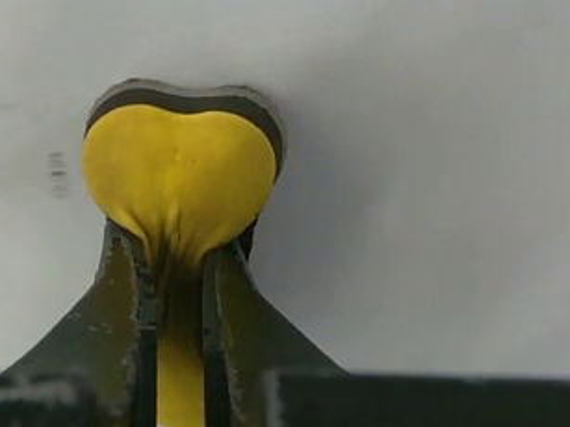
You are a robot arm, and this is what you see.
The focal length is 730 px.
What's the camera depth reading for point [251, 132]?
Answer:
4.9 inches
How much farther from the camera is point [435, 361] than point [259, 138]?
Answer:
2.7 inches
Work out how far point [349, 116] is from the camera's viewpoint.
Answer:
5.9 inches
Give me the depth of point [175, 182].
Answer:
4.9 inches
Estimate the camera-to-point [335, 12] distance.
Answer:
5.4 inches
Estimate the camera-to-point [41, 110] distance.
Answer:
5.3 inches
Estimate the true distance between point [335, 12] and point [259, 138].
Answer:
1.2 inches
